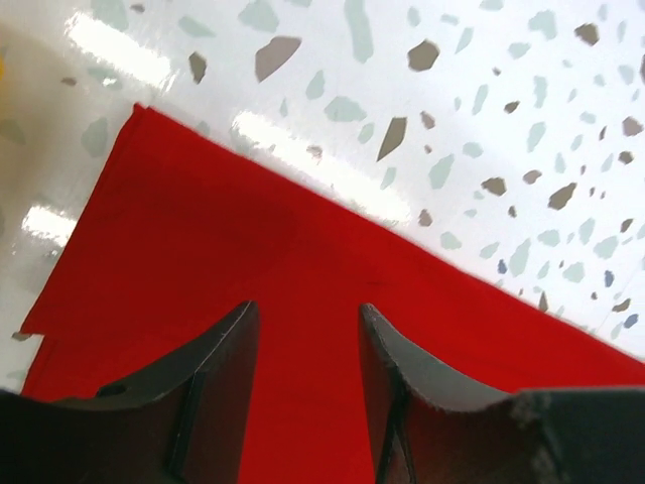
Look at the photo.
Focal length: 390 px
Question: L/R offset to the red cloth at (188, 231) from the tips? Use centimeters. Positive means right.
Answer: -5.9

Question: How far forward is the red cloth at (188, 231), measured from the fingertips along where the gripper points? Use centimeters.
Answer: 5.1

